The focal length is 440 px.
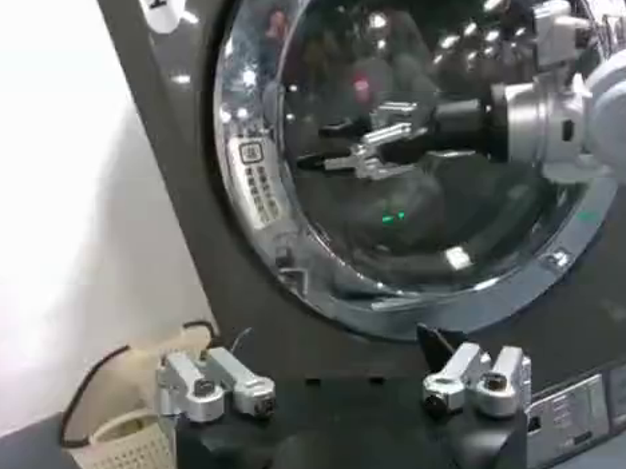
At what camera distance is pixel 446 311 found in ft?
1.802

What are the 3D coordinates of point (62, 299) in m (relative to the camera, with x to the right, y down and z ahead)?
(-0.666, 0.174, 1.175)

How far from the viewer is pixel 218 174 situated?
0.512 meters

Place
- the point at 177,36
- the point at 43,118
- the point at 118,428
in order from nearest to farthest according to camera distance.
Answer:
the point at 177,36, the point at 118,428, the point at 43,118

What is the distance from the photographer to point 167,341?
1.060m

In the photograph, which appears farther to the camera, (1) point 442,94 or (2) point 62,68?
(2) point 62,68

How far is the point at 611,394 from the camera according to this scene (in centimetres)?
68.0

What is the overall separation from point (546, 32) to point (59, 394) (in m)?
1.356

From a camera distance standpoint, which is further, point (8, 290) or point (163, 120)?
point (8, 290)

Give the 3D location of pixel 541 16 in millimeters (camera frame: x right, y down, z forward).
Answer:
(167, -160, 320)

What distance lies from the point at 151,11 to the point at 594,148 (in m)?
0.447

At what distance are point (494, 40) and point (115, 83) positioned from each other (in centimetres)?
99.9

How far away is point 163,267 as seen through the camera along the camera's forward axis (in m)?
1.241

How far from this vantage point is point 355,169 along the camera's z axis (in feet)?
1.340

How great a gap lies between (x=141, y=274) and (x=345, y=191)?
2.849 feet

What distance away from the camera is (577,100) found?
338 mm

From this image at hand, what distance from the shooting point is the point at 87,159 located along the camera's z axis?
1173mm

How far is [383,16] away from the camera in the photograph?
1.703 feet

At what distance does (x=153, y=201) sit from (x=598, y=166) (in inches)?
43.40

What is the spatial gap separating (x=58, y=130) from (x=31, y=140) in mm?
69

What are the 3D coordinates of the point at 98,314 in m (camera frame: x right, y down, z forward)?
(-0.583, 0.218, 1.203)

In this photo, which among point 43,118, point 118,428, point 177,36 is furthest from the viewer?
point 43,118

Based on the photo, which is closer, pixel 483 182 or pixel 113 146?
pixel 483 182
